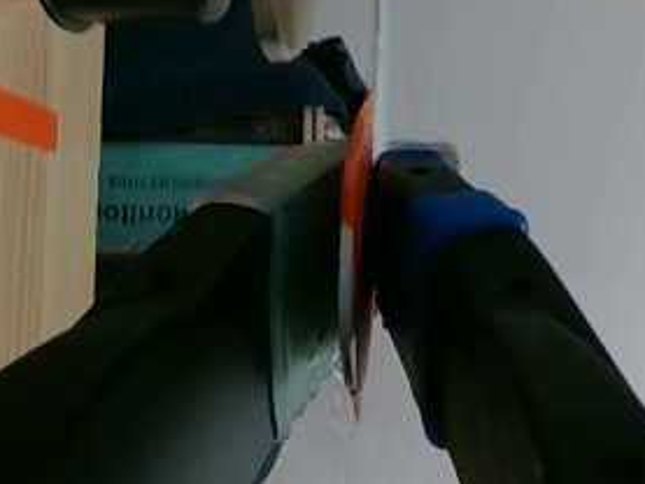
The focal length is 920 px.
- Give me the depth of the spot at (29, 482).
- Approximately 6.7 cm.
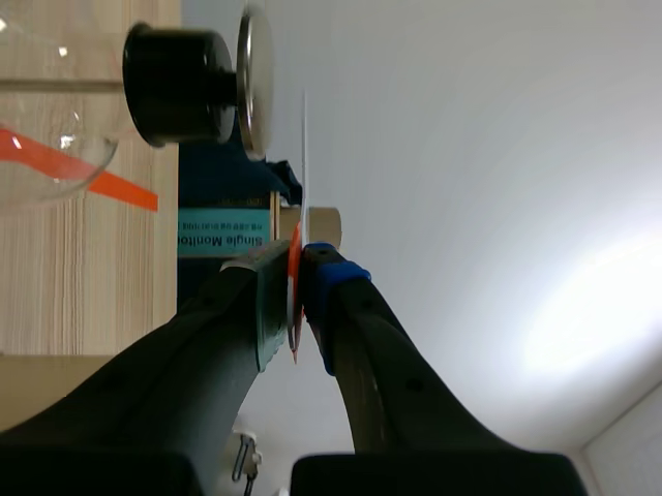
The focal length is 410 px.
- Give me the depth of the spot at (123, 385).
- Approximately 6.2 cm.
